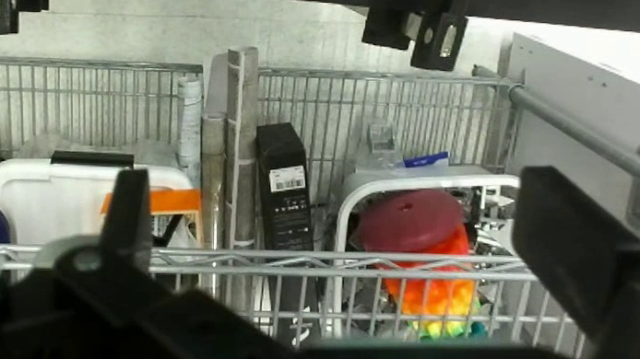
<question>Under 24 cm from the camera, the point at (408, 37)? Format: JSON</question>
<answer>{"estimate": false}</answer>
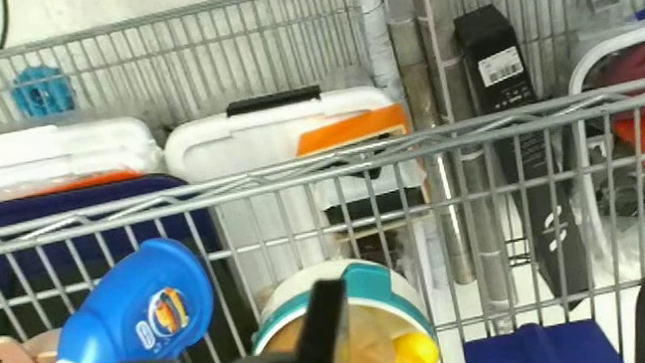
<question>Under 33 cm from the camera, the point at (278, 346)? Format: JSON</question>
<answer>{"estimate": false}</answer>
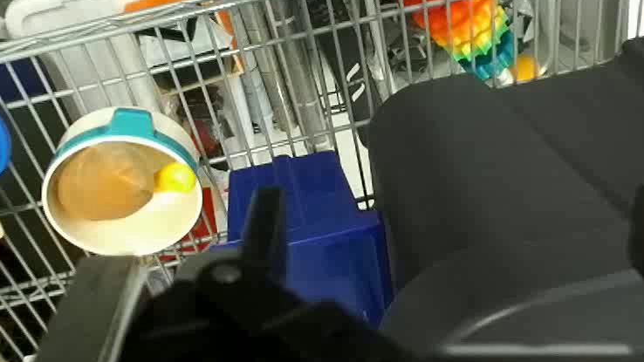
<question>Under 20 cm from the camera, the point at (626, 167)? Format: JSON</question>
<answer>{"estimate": false}</answer>
